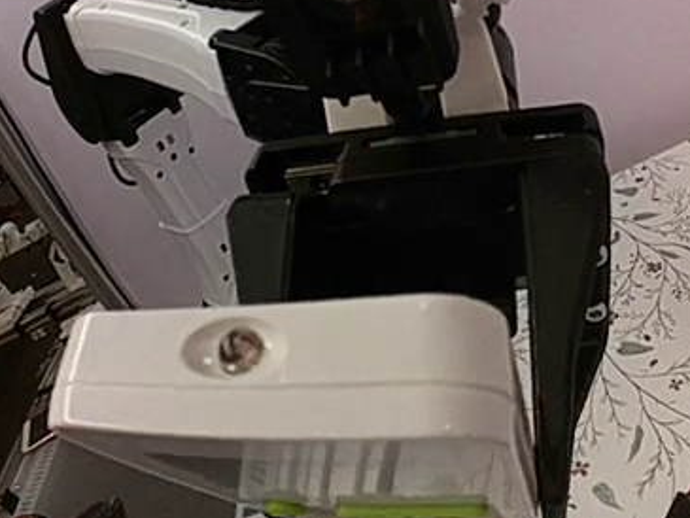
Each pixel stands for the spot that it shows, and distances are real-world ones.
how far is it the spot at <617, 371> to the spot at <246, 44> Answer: Approximately 15.8 in.
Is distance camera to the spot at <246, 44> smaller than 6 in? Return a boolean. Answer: false
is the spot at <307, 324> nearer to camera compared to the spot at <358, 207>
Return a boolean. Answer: true
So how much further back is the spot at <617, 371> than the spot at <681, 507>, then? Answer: Around 16.4 in deeper.
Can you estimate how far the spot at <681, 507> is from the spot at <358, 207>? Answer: Estimated: 4.3 in.
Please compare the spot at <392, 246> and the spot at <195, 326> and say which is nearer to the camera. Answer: the spot at <195, 326>
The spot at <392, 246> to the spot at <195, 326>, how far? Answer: About 4.7 in apart.
